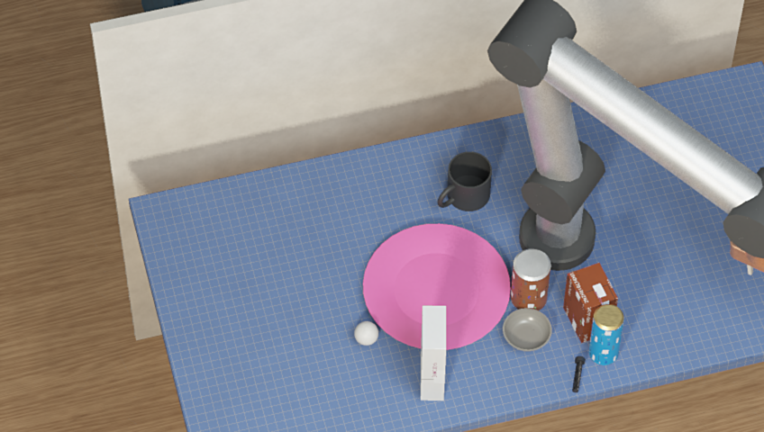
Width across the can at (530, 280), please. 0.06m.
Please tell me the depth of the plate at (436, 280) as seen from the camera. 5.05m.
